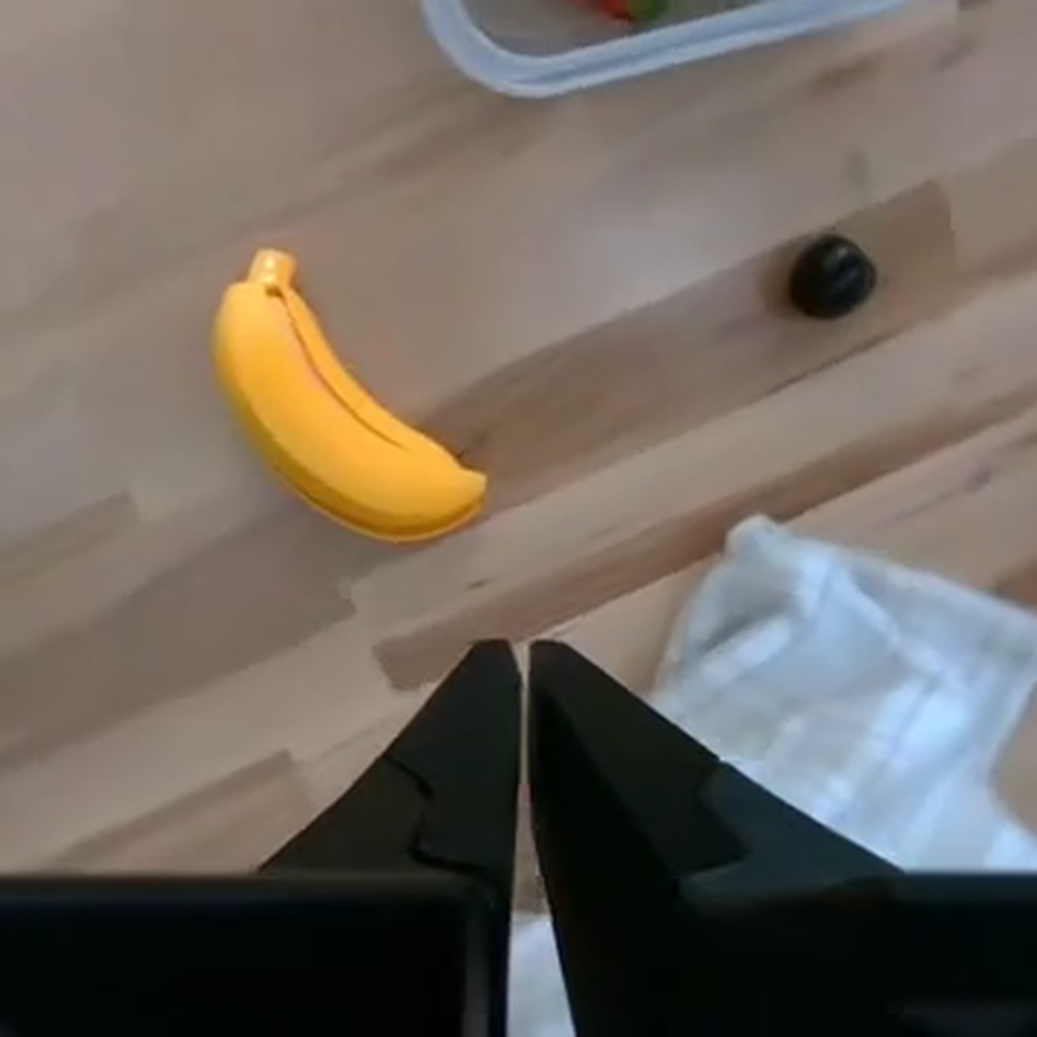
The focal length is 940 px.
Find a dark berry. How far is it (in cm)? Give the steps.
Position in the image: (833, 275)
Endpoints: (802, 252), (857, 307)
Size in pixels = sqrt((857 - 802)^2 + (307 - 252)^2) = 78 px
Actual size ≈ 2.4 cm
Distance = focal length * actual size / size in pixels = 940 * 2.4 / 78 = 28.9 cm
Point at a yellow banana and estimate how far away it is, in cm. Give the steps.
Position in the image: (338, 436)
Endpoints: (223, 297), (434, 537)
Size in pixels = sqrt((434 - 223)^2 + (537 - 297)^2) = 320 px
Actual size ≈ 9.0 cm
Distance = focal length * actual size / size in pixels = 940 * 9.0 / 320 = 26.4 cm
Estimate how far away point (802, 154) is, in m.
0.29
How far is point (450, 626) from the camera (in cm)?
31.2
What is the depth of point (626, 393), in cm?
30.1
